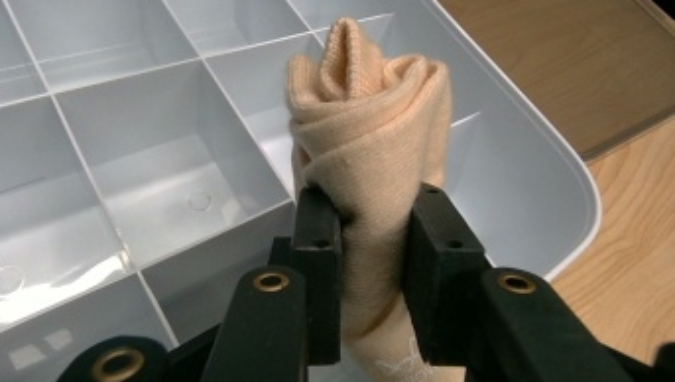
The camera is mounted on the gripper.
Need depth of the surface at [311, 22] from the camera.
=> Around 0.300 m.
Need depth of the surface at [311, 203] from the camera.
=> Around 0.089 m.
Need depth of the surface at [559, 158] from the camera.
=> Around 0.203 m.
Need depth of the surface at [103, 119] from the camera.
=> Around 0.183 m.
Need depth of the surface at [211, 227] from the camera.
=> Around 0.209 m.
